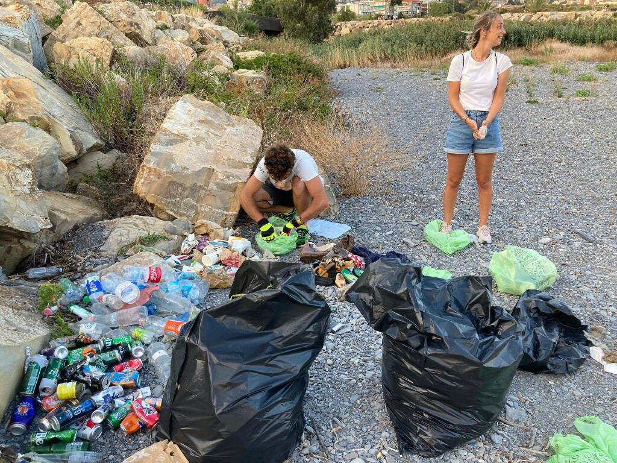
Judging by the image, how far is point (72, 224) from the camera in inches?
160

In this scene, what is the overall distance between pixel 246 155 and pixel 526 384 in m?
3.25

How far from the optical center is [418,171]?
6129 mm

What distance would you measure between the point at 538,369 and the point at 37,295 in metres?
3.23

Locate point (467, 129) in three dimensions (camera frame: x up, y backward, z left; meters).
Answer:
(0.83, -3.78, -1.29)

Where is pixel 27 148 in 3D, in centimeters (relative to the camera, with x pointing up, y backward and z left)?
(71, -397, 240)

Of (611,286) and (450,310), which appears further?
(611,286)

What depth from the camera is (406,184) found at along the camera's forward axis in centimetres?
568

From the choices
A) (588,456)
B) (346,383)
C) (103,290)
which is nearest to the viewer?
(588,456)

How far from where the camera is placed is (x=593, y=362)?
268 centimetres

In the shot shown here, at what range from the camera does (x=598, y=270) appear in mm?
3637

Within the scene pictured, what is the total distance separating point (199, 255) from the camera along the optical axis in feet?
12.5

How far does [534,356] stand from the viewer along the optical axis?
8.38 feet

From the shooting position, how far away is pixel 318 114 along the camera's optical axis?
6.96 meters

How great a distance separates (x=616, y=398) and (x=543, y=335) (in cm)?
44

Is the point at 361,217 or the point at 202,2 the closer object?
the point at 361,217

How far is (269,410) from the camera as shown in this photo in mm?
1930

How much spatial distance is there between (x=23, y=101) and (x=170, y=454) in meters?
4.00

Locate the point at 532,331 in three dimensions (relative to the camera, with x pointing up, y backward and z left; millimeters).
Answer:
(-563, -2607, -1256)

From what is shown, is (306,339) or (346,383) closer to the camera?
(306,339)

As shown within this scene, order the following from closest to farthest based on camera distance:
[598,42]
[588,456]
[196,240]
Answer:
[588,456], [196,240], [598,42]

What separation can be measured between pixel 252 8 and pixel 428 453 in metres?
31.7

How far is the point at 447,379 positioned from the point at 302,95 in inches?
255
